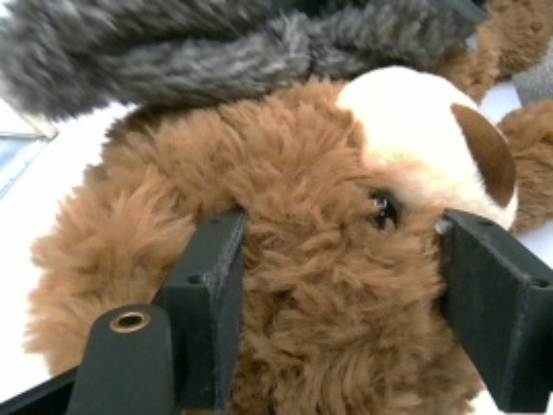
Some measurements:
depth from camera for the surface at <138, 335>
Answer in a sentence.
The depth is 2.4 inches.

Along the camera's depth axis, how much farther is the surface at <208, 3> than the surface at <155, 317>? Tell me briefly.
Something like 1.6 inches.

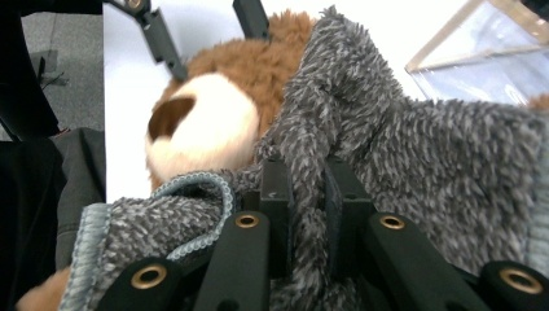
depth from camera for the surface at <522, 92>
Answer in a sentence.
The depth is 11.8 inches.

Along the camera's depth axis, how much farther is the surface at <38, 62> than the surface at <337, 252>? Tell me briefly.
Something like 43.4 inches.

